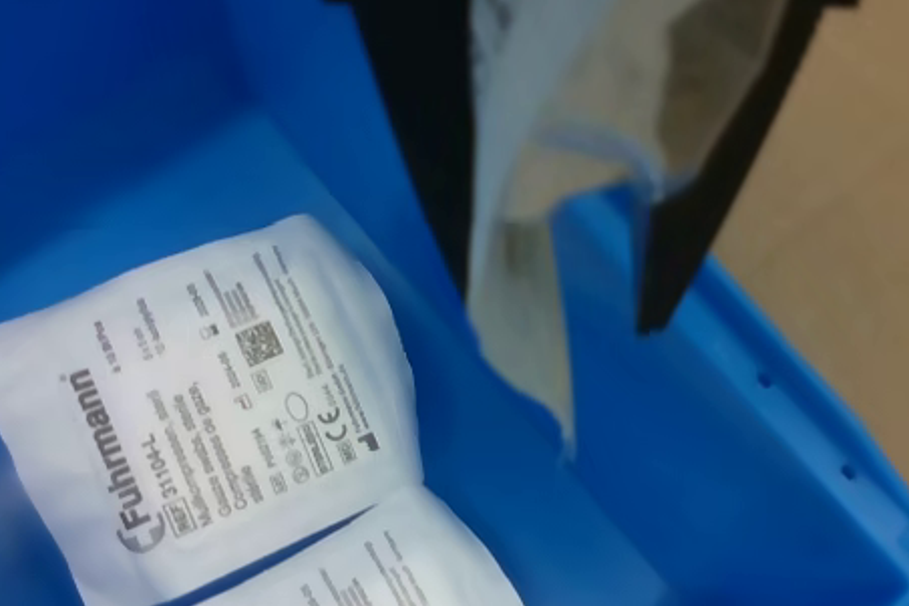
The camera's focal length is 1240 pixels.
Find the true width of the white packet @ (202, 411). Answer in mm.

84mm.

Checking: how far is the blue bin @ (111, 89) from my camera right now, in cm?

30.6cm.

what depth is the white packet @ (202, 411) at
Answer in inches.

10.5in.

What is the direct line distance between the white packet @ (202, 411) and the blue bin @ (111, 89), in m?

0.091m.

